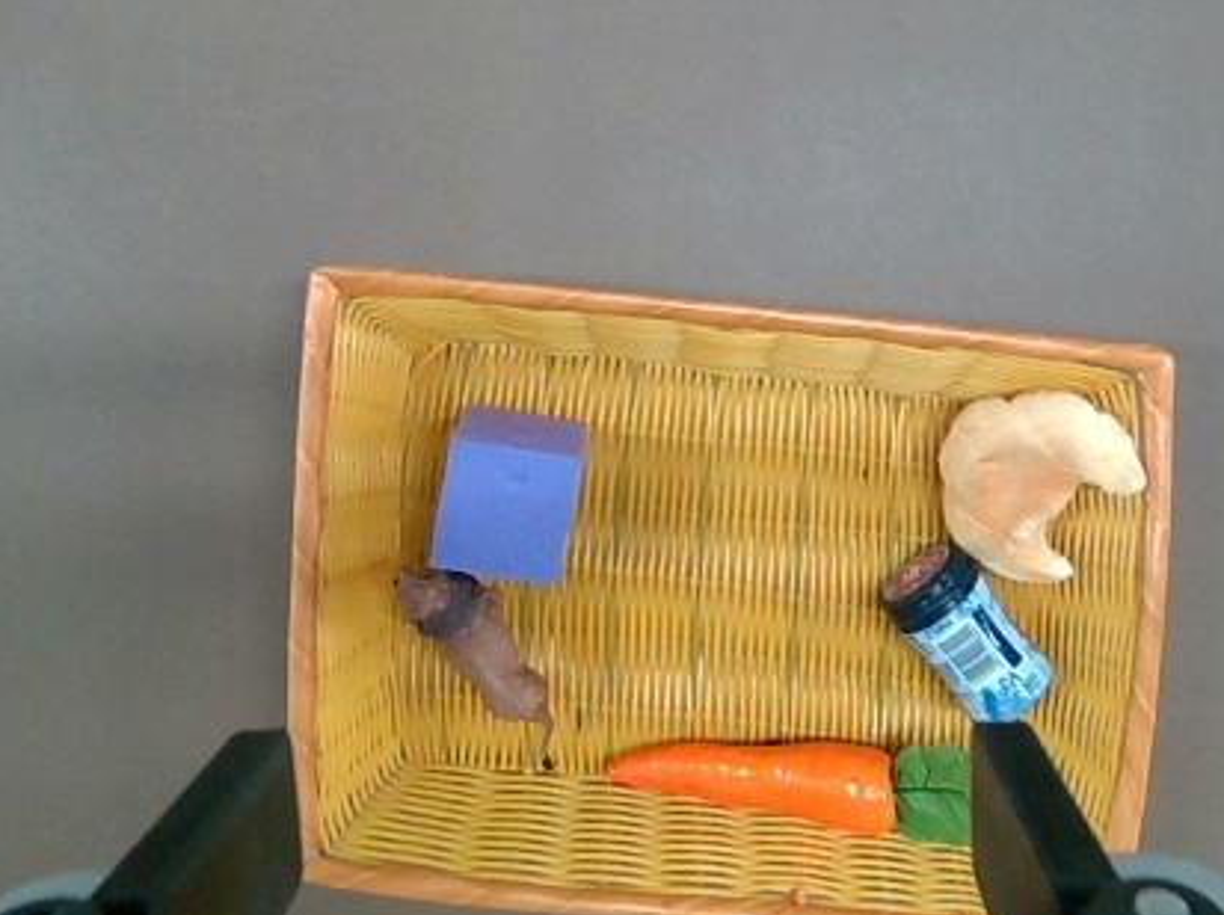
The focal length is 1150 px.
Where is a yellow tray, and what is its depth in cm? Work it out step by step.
Location: (763, 439)
Endpoints: (294, 578), (1160, 646)
Apparent size = sqrt((1160 - 294)**2 + (646 - 578)**2) = 869 px
Real size ~ 39.5 cm
Depth = focal length * real size / apparent size = 1150 * 39.5 / 869 = 52.3 cm
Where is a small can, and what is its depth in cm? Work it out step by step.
Location: (940, 602)
Endpoints: (911, 561), (1025, 712)
Apparent size = sqrt((1025 - 911)**2 + (712 - 561)**2) = 189 px
Real size ~ 8.7 cm
Depth = focal length * real size / apparent size = 1150 * 8.7 / 189 = 52.9 cm
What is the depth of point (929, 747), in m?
0.56
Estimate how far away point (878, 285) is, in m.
0.58
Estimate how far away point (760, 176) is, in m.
0.58
